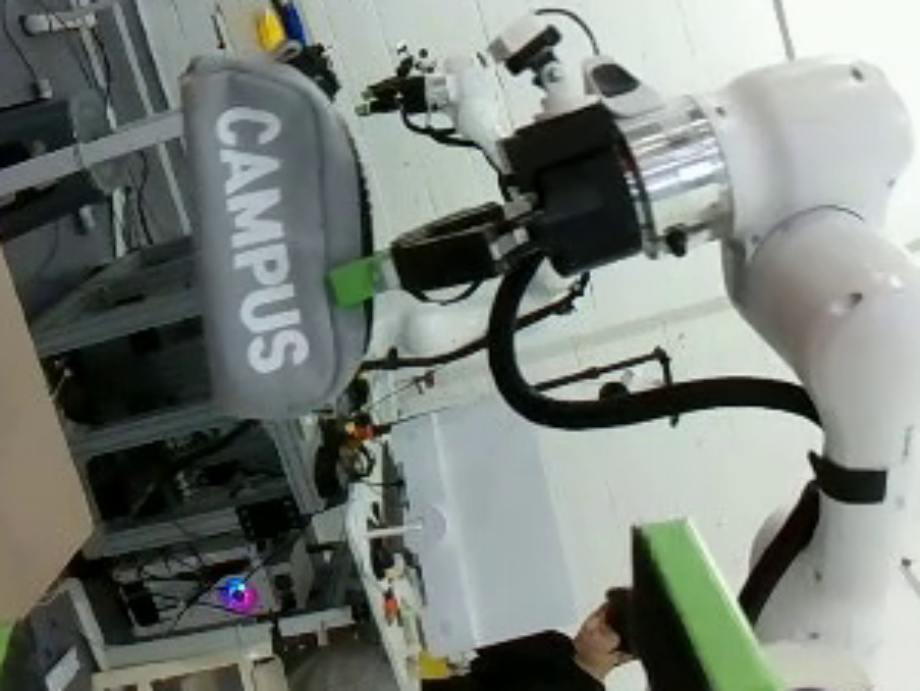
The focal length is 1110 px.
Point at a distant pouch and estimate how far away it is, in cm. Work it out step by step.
Pixel: (261, 276)
Opposite edges: (255, 57), (307, 414)
Apparent size = √((307 − 255)² + (414 − 57)²) = 361 px
True size ≈ 20.6 cm
Depth = focal length × true size / apparent size = 1110 × 20.6 / 361 = 63.3 cm
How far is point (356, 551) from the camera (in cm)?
254.9
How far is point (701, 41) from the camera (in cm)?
409.3
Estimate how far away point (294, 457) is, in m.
2.530
